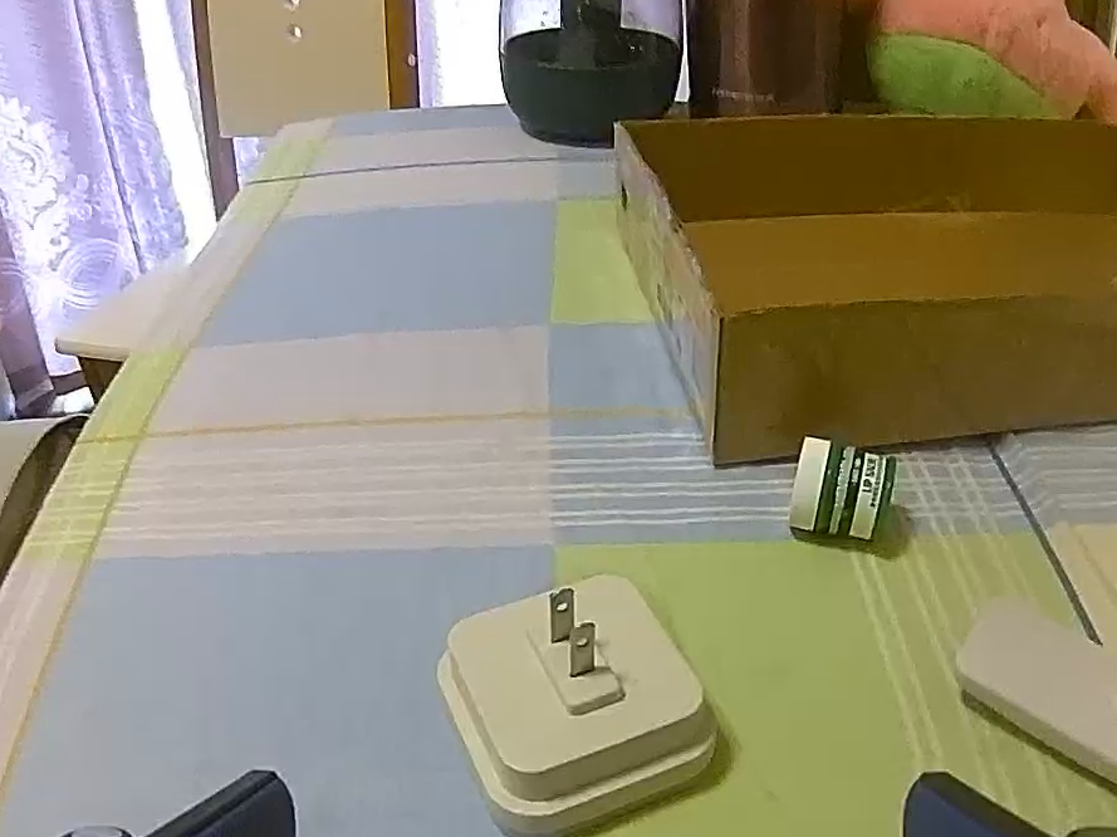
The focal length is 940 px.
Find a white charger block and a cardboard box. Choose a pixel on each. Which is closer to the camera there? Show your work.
White charger block: pixel (561, 749), depth ≈ 22.4 cm
Cardboard box: pixel (839, 278), depth ≈ 44.4 cm
Depths: 22.4 < 44.4
Answer: white charger block
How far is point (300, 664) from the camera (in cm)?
27.9
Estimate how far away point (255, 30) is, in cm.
112.2
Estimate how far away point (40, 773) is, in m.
0.25
